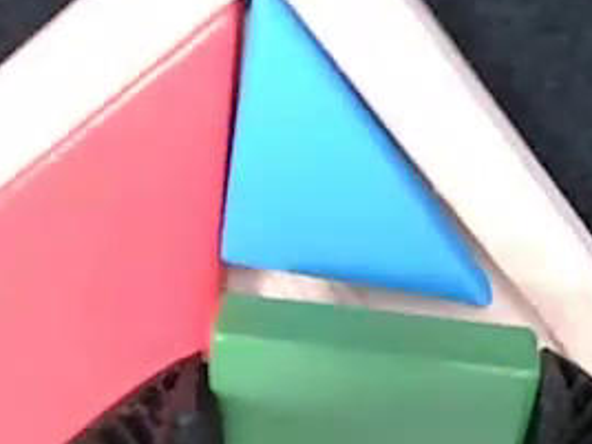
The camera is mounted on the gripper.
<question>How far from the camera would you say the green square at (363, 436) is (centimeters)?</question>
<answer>12.2</answer>
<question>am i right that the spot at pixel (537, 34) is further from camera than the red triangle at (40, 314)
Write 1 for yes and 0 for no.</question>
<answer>0</answer>
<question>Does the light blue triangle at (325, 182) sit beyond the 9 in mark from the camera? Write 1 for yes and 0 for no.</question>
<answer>0</answer>
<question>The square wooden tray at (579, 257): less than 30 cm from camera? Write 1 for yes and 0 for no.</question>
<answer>1</answer>
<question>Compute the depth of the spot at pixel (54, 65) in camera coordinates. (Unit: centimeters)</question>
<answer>12.8</answer>
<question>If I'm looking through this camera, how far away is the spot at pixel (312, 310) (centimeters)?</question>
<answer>12.3</answer>
